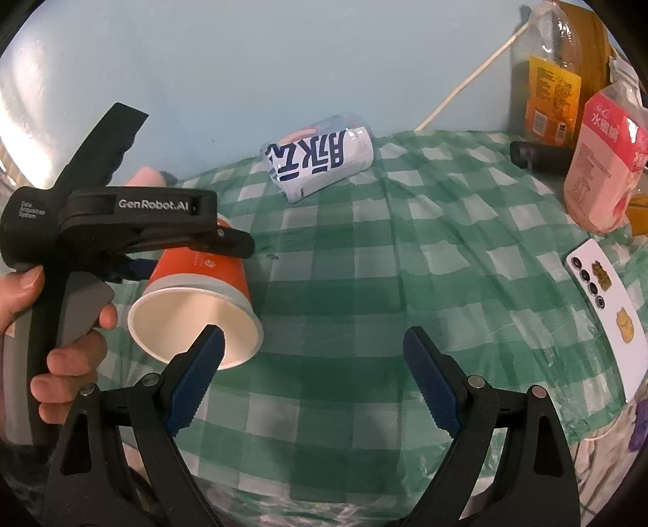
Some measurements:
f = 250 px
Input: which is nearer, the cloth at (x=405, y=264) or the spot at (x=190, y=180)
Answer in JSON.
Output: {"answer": "cloth at (x=405, y=264)"}
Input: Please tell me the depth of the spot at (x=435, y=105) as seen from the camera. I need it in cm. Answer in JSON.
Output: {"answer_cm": 27.0}
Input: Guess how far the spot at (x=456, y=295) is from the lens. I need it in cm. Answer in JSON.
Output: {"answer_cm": 15.6}
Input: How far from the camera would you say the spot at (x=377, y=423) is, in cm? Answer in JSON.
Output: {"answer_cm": 12.2}
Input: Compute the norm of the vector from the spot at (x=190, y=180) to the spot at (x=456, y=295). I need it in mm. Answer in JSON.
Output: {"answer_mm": 422}
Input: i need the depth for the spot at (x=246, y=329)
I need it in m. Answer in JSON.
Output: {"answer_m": 0.145}
